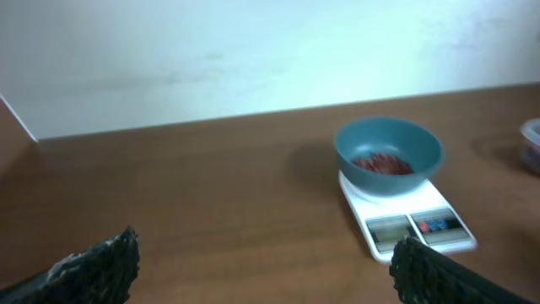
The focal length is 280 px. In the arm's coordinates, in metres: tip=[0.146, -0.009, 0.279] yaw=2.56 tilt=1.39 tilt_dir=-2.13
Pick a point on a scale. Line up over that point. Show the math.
Scale: at (415, 214)
Spot straight below the gripper: below the image
Gap right in the image ≈ 0.212 m
Gap up in the image ≈ 0.234 m
Image right, in the arm's axes = (cos(yaw), sin(yaw)) = (cos(2.56), sin(2.56)) = (-0.836, 0.549)
Image up, in the arm's axes = (-sin(yaw), cos(yaw)) = (-0.549, -0.836)
Move = gap right · image right + gap up · image up = 0.212 · (-0.836, 0.549) + 0.234 · (-0.549, -0.836) = (-0.306, -0.079) m
Target = tip + move = (0.146, -0.009) + (-0.306, -0.079) = (-0.160, -0.088) m
Distance to move = √((-0.306)² + (-0.079)²) = 0.316 m
Lined up before moving (within 0.02 m)? 0.316 ≥ 0.02, so no
